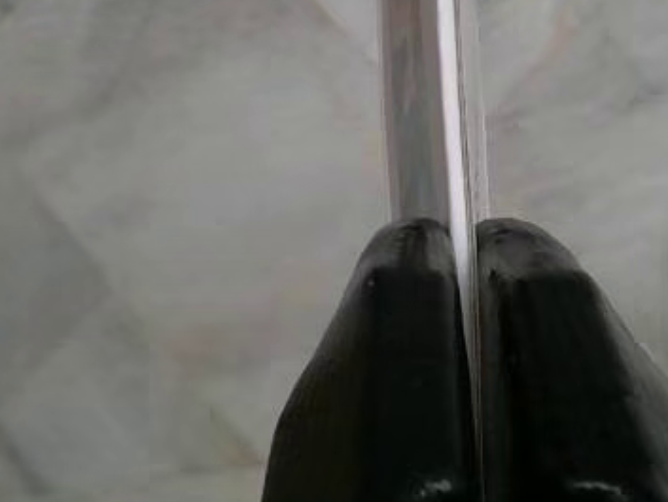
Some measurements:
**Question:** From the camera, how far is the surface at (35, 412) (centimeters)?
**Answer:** 89.4 centimeters

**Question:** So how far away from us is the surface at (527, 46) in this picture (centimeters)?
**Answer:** 66.4 centimeters

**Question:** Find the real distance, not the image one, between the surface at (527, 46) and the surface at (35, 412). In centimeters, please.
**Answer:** 65.9 centimeters

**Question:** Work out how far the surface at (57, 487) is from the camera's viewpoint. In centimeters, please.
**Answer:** 90.7 centimeters

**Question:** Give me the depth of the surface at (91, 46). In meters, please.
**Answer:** 0.790 meters

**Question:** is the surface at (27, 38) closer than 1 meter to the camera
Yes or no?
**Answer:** yes

